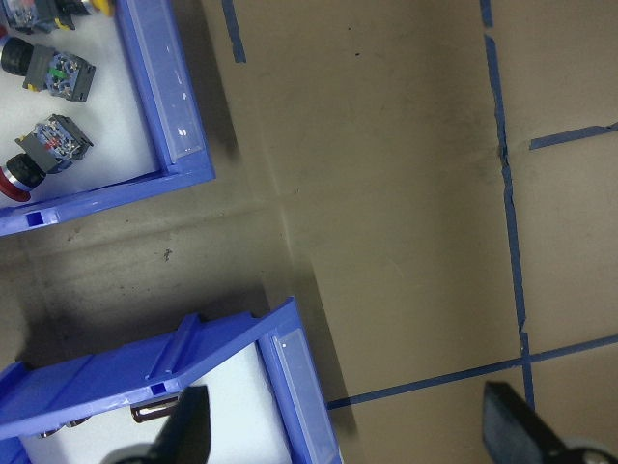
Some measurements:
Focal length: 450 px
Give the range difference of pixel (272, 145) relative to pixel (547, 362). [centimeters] -7.5 cm, approximately.
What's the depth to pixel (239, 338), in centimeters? About 37.4 cm from the camera.
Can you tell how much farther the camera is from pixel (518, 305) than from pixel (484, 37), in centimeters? The gap is 6.4 cm.
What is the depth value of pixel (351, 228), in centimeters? 45.7 cm, roughly.
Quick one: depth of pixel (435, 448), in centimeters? 52.2 cm.
